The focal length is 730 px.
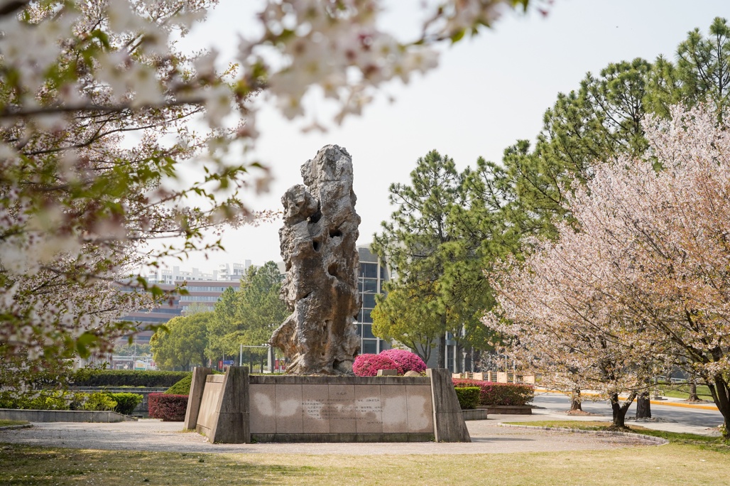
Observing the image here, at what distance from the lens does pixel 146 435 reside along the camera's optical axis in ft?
51.7

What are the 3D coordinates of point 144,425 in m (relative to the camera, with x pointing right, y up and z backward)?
(-5.83, -4.83, -19.41)

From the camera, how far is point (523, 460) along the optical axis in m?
11.8

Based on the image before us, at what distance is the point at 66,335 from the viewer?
3.93 meters

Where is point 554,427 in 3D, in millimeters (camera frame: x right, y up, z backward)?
(5058, -4907, -19547)

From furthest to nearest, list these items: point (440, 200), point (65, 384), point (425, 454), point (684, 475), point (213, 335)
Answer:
1. point (213, 335)
2. point (440, 200)
3. point (425, 454)
4. point (684, 475)
5. point (65, 384)

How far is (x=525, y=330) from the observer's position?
21703 mm

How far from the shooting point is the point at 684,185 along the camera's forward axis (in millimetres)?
15914

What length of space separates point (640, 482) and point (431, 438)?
630 cm

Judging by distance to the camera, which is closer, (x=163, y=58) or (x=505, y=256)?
(x=163, y=58)

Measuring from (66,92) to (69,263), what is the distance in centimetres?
548

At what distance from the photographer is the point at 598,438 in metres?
17.1

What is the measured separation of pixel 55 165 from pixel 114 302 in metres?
5.02

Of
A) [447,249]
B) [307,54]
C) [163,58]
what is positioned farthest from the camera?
[447,249]

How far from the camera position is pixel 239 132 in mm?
2889

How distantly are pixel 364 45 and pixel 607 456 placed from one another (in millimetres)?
12009

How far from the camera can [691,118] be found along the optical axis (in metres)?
20.7

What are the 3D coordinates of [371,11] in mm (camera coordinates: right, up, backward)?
(17, 664, -2102)

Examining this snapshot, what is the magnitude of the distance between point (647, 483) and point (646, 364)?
749cm

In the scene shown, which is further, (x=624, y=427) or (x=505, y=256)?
(x=505, y=256)

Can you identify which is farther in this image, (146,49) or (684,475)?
(684,475)

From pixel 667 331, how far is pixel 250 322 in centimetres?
5548

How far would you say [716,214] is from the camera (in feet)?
47.8
